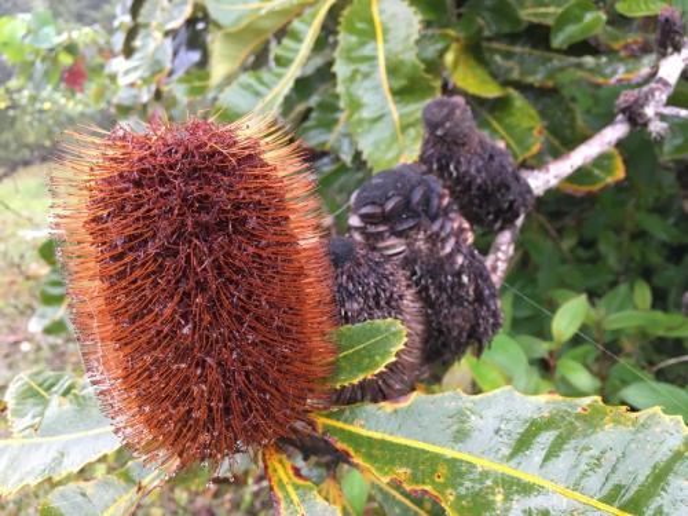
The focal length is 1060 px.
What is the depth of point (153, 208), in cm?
37.6
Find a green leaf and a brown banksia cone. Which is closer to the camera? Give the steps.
Green leaf: at (555, 63), depth ≈ 60.6 cm
Brown banksia cone: at (196, 284), depth ≈ 38.1 cm
Depths: 38.1 < 60.6
Closer: brown banksia cone
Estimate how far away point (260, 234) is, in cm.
38.3
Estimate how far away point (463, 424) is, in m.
0.39
